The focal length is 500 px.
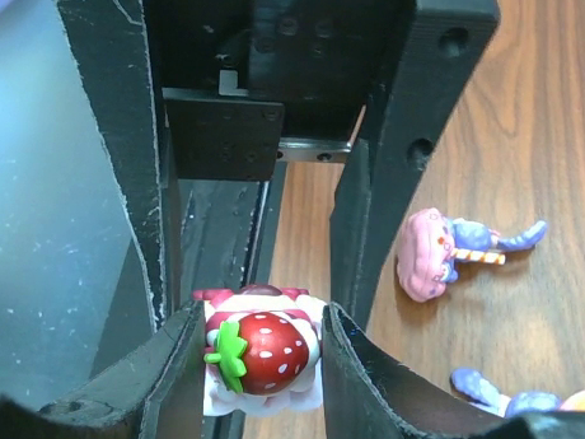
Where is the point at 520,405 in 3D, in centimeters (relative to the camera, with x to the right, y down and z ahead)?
(12.8, 10.4, 27.8)

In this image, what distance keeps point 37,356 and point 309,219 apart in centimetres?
25.3

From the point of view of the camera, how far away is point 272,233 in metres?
0.413

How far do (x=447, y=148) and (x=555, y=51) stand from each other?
130mm

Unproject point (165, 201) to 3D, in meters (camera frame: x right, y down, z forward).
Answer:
(-0.038, -0.005, 0.148)

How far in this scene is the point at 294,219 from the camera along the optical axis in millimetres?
415

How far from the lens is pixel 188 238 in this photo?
0.424m

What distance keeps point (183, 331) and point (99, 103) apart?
0.213 ft

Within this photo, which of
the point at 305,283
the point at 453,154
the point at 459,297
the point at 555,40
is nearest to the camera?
the point at 459,297

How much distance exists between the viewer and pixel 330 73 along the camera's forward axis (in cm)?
15.5

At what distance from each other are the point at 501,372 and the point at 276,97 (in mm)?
251

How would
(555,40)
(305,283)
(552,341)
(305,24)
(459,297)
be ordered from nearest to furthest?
1. (305,24)
2. (552,341)
3. (459,297)
4. (305,283)
5. (555,40)

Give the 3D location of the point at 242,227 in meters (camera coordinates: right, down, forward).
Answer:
(-0.042, 0.007, 0.421)

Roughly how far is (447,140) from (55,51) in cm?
47.9

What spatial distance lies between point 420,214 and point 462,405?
0.887 ft

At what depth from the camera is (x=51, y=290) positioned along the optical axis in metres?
0.428

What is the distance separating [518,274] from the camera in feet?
1.148

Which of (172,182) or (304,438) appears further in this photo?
(304,438)

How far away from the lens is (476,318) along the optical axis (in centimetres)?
34.1

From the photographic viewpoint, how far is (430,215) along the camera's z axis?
0.330 metres

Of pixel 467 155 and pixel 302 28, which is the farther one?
pixel 467 155

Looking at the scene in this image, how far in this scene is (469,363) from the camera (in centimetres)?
32.7
